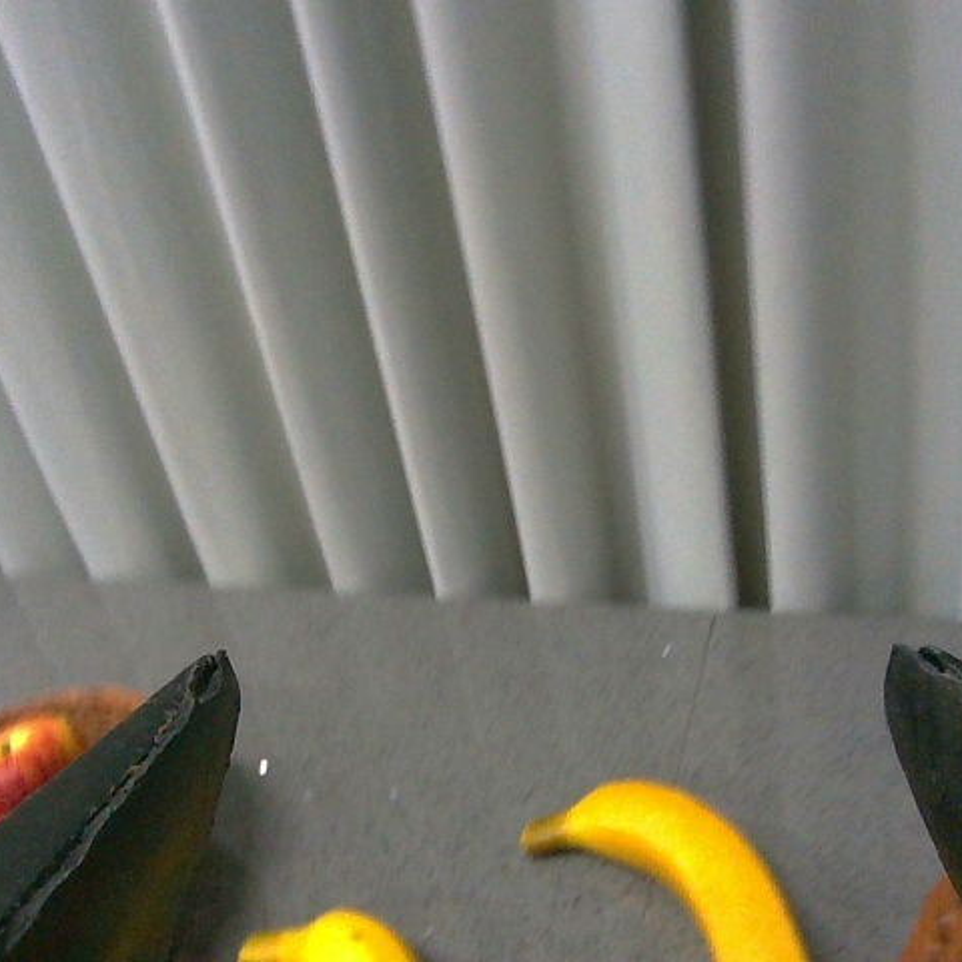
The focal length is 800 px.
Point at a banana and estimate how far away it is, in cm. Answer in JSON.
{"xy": [650, 826], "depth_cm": 36.7}
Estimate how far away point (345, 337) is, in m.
0.617
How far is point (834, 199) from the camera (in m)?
0.449
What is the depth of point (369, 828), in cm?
45.2
